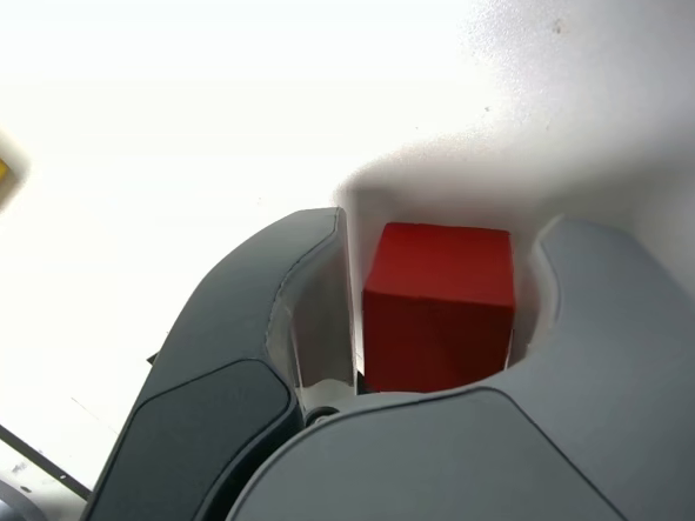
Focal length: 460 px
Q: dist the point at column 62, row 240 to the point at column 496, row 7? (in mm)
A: 193 millimeters.
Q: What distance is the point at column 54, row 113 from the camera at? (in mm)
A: 166 millimeters.
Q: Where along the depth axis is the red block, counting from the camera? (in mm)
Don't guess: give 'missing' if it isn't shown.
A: 121 millimeters.
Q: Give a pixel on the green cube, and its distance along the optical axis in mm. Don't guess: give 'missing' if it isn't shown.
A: missing
